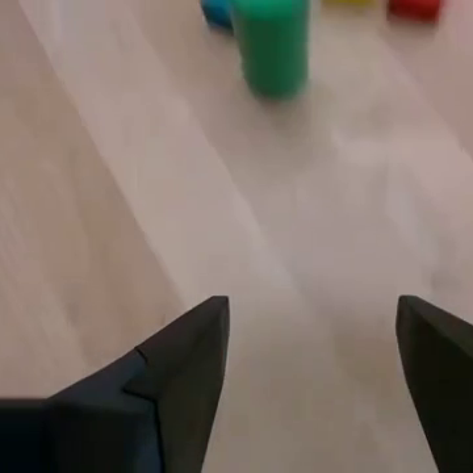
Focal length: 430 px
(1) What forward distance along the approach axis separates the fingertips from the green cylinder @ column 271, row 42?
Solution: 7 centimeters.
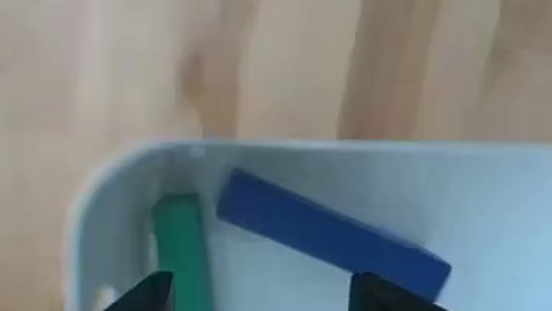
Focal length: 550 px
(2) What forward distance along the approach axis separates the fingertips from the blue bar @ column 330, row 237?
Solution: 8 centimeters.
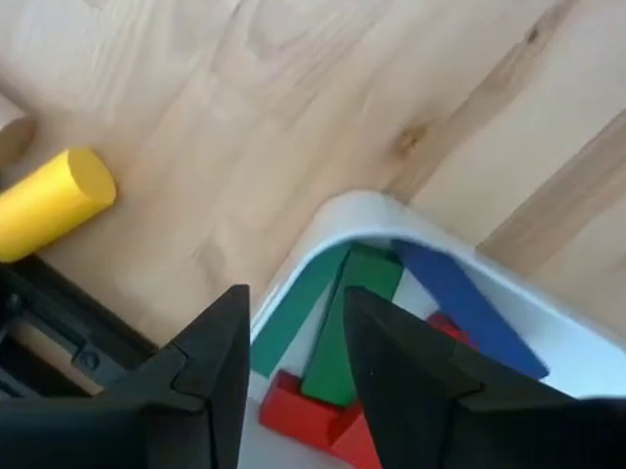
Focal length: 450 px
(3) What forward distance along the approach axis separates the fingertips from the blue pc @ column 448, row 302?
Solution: 5 centimeters.
